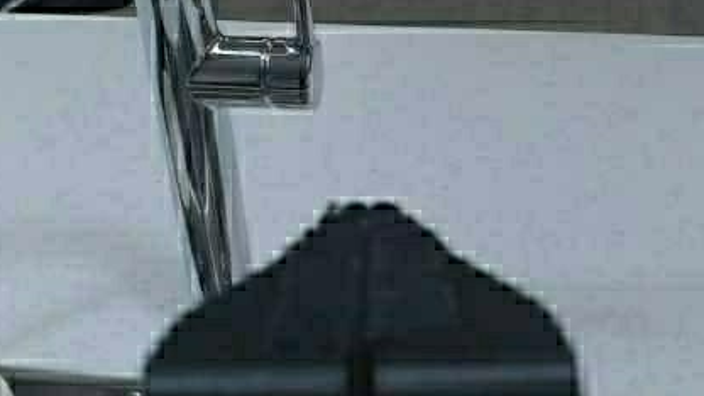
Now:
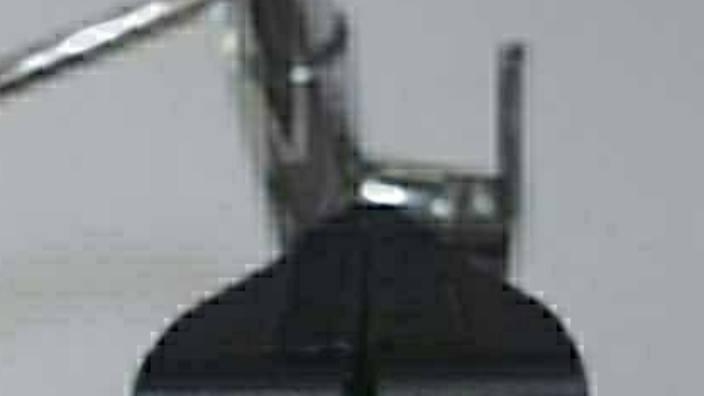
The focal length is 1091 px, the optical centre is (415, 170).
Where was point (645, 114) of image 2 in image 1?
[441, 126]
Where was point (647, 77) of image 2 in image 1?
[443, 105]
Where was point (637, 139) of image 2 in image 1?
[435, 140]
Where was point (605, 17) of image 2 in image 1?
[410, 73]
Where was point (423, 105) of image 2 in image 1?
[272, 131]
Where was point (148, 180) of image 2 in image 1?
[54, 190]
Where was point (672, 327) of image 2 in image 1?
[463, 244]
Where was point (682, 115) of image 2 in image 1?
[469, 125]
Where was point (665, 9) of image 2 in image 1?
[456, 65]
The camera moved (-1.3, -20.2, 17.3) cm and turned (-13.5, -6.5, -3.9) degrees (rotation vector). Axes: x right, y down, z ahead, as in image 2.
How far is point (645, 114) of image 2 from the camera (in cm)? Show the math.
In image 1: (441, 126)
Lens distortion: small
Without the rotation = (441, 126) rotated by (13.5, 6.5, 3.9) degrees = (582, -134)
Disparity in y = -134 - 114 = -248 px
Pixels from centre = -134 - 170 = -304 px
Depth = (focal length * move down - pixels from centre * move ahead) / disparity = (1091 * (-20.2) - (-304) * 17.3) / (-248) = (-22038.2 - (-5259.2)) / (-248) = -16779 / (-248) = 67.7 cm
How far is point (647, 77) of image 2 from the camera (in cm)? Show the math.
In image 1: (443, 105)
Lens distortion: small
Without the rotation = (443, 105) rotated by (13.5, 6.5, 3.9) degrees = (586, -157)
Disparity in y = -157 - 77 = -234 px
Pixels from centre = -157 - 170 = -327 px
Depth = (focal length * move down - pixels from centre * move ahead) / disparity = (1091 * (-20.2) - (-327) * 17.3) / (-234) = (-22038.2 - (-5657.1)) / (-234) = -16381.1 / (-234) = 70.0 cm
